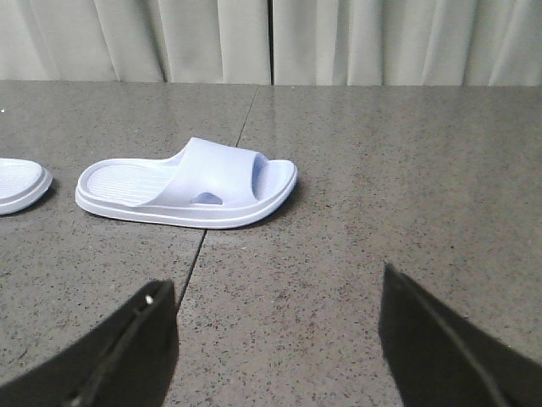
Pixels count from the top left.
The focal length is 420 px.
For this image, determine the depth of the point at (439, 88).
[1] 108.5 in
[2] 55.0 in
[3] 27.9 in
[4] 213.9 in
[3] 27.9 in

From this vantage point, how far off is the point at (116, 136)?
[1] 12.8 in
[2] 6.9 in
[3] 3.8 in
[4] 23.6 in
[4] 23.6 in

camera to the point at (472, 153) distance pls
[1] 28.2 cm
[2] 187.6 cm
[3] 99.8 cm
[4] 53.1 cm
[4] 53.1 cm

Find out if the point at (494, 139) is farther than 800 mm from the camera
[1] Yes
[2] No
[2] No

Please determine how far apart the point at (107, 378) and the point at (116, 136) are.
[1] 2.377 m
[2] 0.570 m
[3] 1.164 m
[2] 0.570 m

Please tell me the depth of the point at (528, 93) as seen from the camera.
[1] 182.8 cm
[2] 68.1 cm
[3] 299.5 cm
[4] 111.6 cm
[2] 68.1 cm

